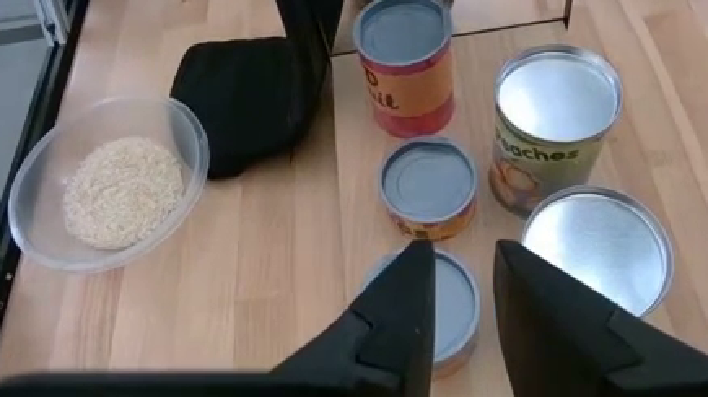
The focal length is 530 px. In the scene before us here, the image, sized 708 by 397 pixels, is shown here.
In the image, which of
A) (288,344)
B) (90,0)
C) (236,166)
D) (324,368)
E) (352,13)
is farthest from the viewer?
(90,0)

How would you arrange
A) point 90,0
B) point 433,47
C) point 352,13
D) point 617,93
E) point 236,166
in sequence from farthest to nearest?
1. point 90,0
2. point 352,13
3. point 236,166
4. point 433,47
5. point 617,93

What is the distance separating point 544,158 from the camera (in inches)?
10.71

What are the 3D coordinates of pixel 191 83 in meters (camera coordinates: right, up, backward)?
(-0.148, 0.106, -0.497)

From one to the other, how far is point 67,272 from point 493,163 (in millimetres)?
356

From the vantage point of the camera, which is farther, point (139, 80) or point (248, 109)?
point (139, 80)

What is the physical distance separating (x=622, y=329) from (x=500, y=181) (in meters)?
0.27

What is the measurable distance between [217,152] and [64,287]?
6.36 inches

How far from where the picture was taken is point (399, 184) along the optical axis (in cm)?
35.2

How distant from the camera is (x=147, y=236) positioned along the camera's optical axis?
0.42 metres

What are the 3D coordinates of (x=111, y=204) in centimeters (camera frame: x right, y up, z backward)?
(-20.0, -0.4, -46.1)

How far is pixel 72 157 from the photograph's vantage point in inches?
18.74

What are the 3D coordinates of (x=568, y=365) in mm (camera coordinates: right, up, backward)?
(28, -22, -67)

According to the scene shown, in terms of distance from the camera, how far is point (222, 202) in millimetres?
459

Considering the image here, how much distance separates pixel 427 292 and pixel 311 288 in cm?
33.1

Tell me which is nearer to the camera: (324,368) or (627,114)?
(324,368)

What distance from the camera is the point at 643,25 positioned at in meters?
0.46

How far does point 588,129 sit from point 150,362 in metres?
0.34

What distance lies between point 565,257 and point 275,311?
0.23 m

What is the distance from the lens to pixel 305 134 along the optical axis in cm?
45.9

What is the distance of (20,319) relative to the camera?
1.460 ft

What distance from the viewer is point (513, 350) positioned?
0.297 ft

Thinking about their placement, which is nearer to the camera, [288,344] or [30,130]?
[288,344]
